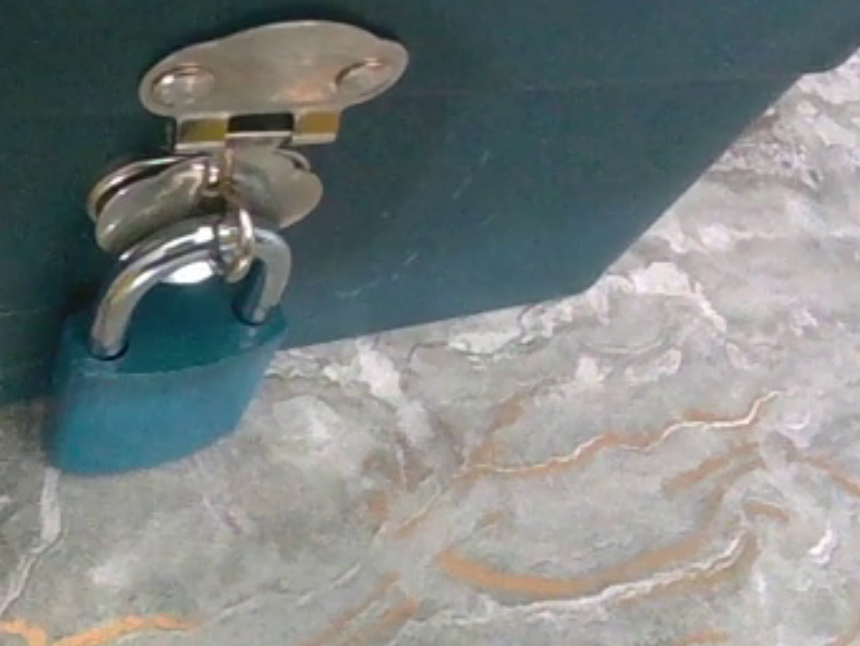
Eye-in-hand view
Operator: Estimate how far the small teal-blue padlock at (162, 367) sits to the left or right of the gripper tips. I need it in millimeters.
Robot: 24 left
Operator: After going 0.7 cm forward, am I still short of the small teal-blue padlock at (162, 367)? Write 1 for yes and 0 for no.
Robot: 1
